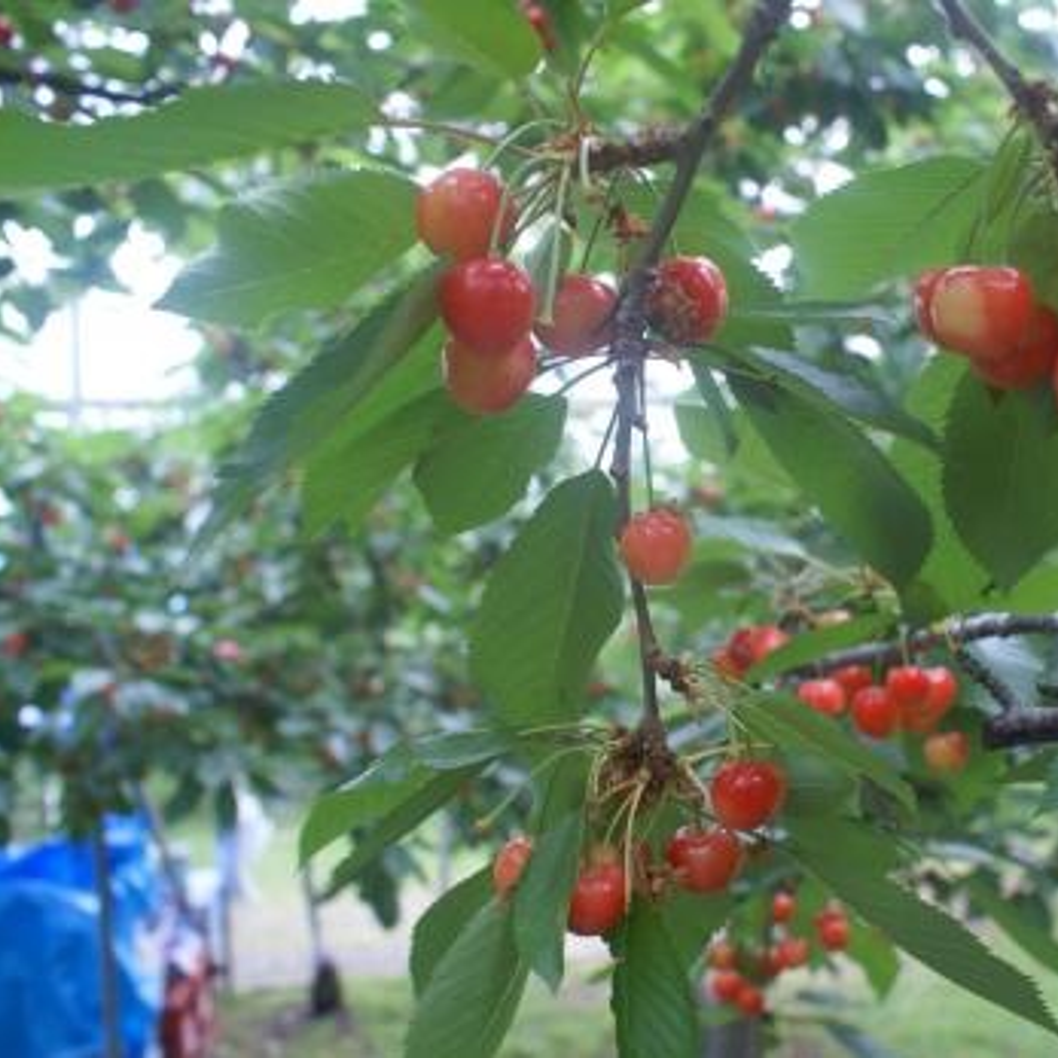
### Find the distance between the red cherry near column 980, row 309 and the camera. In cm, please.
48.1

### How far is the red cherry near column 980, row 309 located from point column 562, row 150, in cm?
11.4

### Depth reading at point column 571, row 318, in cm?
50.4

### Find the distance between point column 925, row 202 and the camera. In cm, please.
57.4

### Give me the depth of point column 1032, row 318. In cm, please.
49.9

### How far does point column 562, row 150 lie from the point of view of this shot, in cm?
52.6

